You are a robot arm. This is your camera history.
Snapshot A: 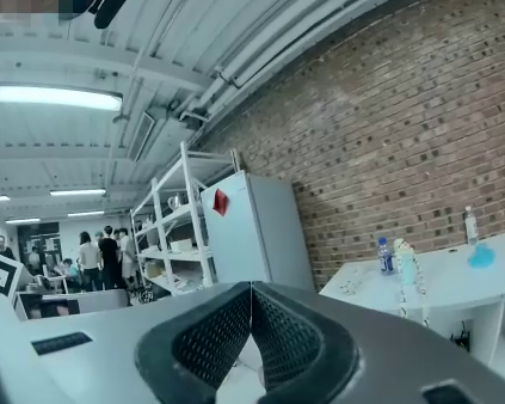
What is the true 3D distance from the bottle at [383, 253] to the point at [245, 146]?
around 1.58 meters

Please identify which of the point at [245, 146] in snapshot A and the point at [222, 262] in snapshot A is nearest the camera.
the point at [222, 262] in snapshot A

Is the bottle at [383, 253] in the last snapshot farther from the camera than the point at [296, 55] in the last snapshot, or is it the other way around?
the point at [296, 55] in the last snapshot

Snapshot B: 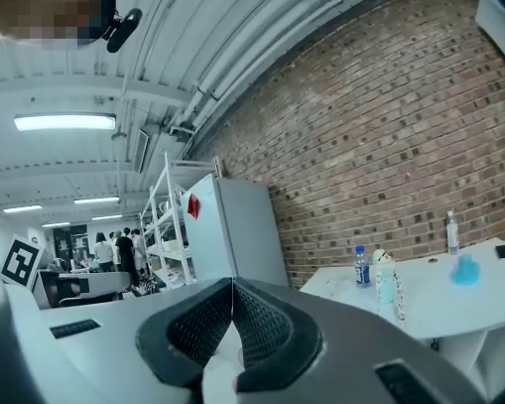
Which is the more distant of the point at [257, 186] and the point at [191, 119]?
the point at [191, 119]

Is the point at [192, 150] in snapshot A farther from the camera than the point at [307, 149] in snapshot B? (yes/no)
yes

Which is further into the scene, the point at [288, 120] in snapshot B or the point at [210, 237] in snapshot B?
the point at [288, 120] in snapshot B

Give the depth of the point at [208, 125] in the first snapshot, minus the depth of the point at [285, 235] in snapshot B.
1.12 meters

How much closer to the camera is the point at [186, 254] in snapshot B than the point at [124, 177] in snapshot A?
2.73 meters

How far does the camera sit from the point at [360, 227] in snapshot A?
around 1.16 meters

